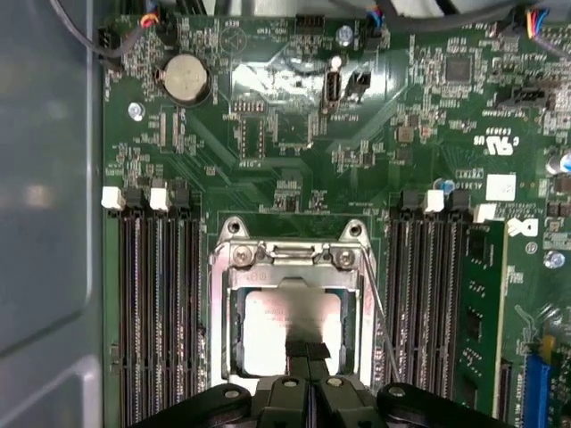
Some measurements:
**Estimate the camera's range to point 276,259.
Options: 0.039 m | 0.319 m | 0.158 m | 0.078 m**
0.158 m

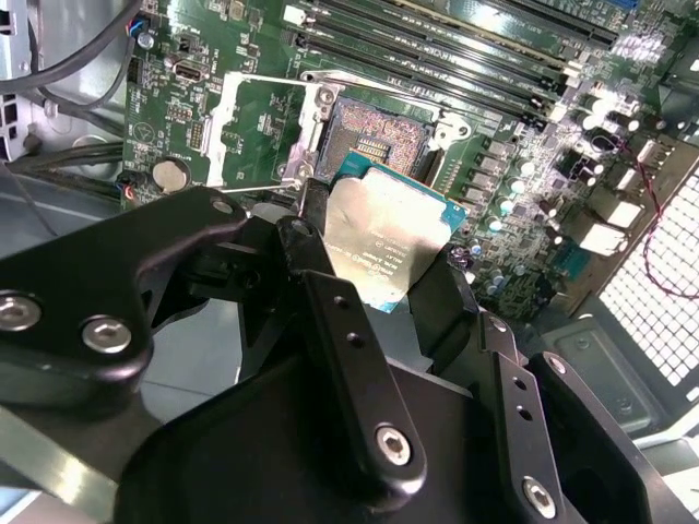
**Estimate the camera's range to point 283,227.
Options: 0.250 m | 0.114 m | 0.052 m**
0.114 m

